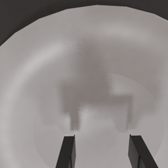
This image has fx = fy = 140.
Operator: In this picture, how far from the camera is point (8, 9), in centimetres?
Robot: 12.2 centimetres.
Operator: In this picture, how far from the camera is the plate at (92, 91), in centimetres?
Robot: 13.6 centimetres.
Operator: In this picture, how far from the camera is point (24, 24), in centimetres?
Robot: 12.5 centimetres.
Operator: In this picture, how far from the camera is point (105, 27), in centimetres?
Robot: 10.7 centimetres.
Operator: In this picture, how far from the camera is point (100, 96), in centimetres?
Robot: 13.7 centimetres.
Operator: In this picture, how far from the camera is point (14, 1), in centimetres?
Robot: 12.0 centimetres.
